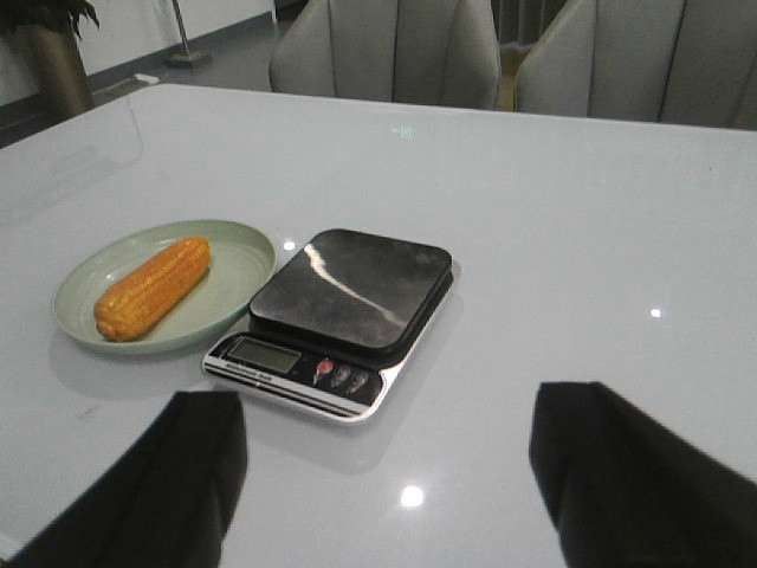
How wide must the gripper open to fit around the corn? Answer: The true width of the corn is 1.7 inches.
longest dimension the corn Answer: The longest side of the corn is approximately 5.1 inches.
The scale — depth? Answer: The depth of the scale is 17.7 inches.
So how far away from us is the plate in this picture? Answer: The plate has a depth from the camera of 23.3 inches.
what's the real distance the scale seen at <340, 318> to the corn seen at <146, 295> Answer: The scale seen at <340, 318> and the corn seen at <146, 295> are 6.8 inches apart.
